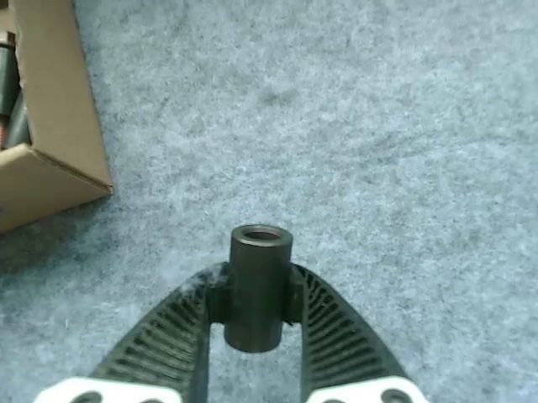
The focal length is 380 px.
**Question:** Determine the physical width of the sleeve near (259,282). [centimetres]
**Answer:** Roughly 1.8 centimetres

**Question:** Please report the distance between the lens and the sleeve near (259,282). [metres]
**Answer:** Roughly 0.109 metres

